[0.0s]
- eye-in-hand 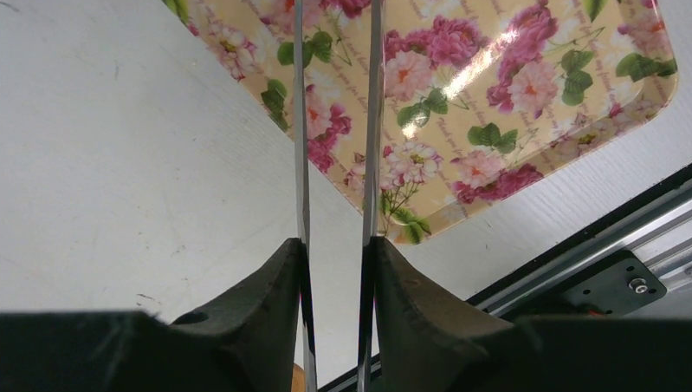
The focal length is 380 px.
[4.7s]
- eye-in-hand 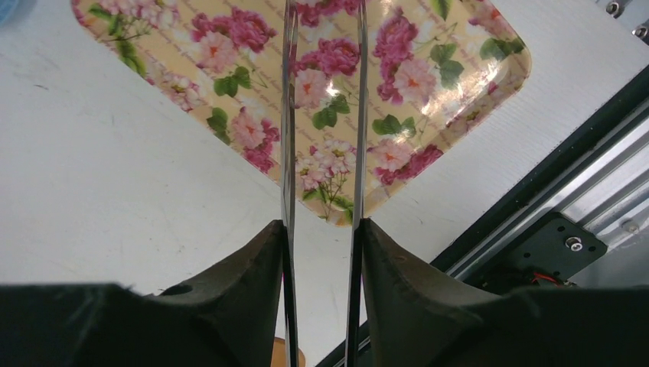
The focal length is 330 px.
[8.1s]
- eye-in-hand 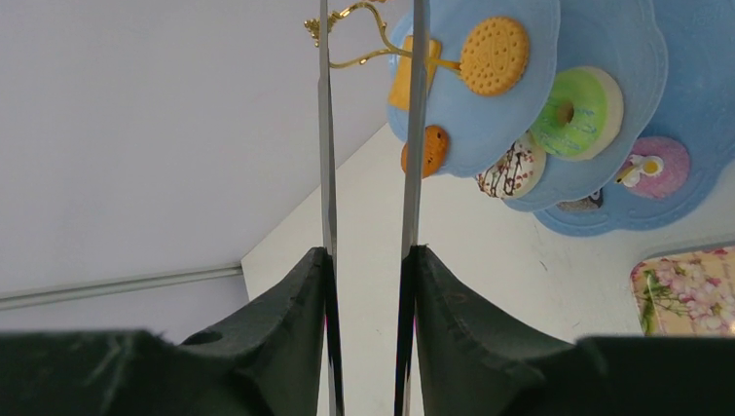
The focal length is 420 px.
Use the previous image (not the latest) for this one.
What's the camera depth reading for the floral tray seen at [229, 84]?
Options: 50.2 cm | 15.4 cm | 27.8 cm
27.8 cm
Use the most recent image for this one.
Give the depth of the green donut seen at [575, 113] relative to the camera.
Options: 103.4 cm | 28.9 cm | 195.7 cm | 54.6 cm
28.9 cm
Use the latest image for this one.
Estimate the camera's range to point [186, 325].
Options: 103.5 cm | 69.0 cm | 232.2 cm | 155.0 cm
103.5 cm
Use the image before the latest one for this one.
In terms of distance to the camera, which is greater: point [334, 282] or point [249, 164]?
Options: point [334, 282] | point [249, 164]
point [334, 282]
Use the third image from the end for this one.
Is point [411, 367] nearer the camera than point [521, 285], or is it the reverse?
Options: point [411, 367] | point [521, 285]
point [411, 367]
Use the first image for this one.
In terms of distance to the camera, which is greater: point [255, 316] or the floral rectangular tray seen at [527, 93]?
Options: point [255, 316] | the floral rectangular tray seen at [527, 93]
the floral rectangular tray seen at [527, 93]
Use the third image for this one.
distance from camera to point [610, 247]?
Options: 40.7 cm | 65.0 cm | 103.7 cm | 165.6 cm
40.7 cm
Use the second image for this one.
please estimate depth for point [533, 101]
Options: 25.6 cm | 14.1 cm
25.6 cm
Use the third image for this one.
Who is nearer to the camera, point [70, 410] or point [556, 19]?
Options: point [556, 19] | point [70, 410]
point [70, 410]
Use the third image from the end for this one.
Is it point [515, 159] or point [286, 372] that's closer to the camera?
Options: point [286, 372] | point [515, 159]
point [286, 372]
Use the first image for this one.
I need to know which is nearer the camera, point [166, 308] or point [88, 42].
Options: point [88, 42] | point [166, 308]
point [88, 42]
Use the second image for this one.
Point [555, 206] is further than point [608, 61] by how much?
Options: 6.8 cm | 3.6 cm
6.8 cm
